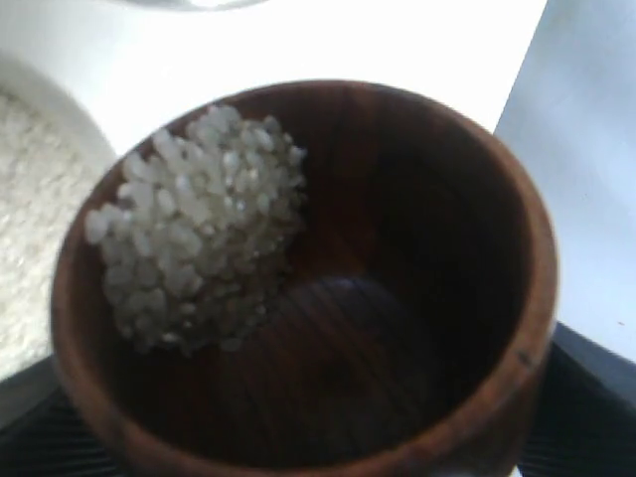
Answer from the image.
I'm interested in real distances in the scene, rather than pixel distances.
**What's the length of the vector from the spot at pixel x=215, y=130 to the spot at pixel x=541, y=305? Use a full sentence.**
The spot at pixel x=541, y=305 lies at a distance from the spot at pixel x=215, y=130 of about 6.8 centimeters.

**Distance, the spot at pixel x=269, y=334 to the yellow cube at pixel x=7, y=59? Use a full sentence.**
I'd need a view that shows the yellow cube, and this one doesn't.

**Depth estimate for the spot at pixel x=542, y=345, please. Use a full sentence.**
From where the picture was taken, the spot at pixel x=542, y=345 is about 6.7 centimeters away.

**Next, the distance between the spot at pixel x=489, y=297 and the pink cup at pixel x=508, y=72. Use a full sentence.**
The camera can't see the pink cup from here.

